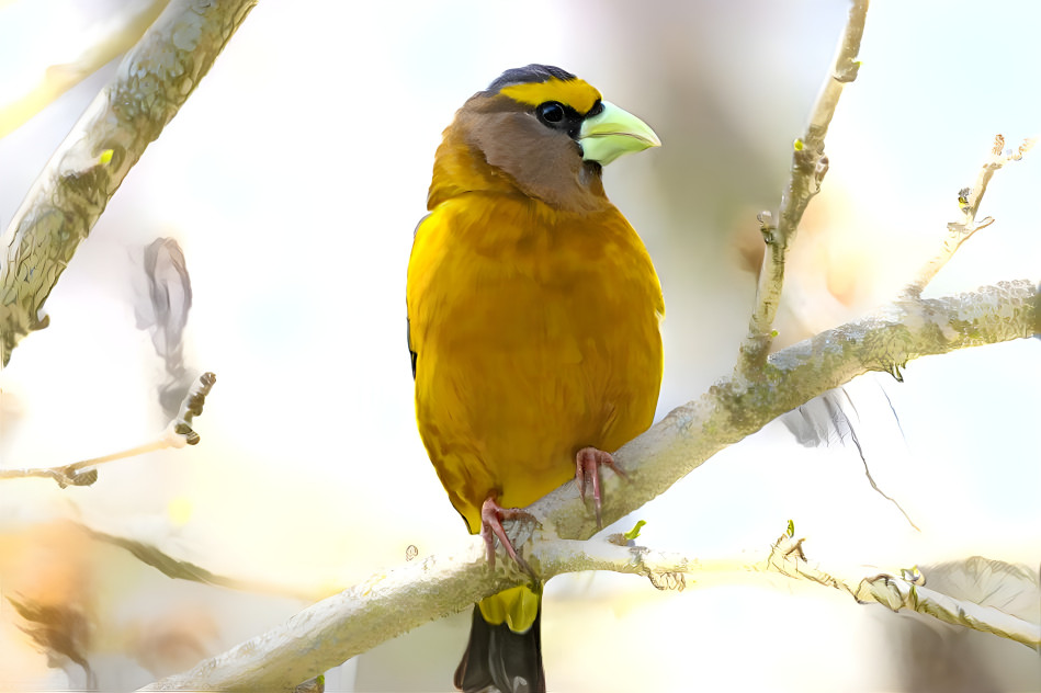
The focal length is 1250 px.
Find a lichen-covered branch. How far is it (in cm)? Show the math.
Pixel: (792, 390)
Endpoints: (533, 513), (1033, 285)
Span in pixels = sqrt((1033 - 533)**2 + (513 - 285)**2) = 550 px
Actual span ~ 13.4 cm
Distance = focal length * actual span / span in pixels = 1250 * 13.4 / 550 = 30.5 cm
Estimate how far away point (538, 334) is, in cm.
31.4
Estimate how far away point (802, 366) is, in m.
0.296
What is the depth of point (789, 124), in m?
0.338
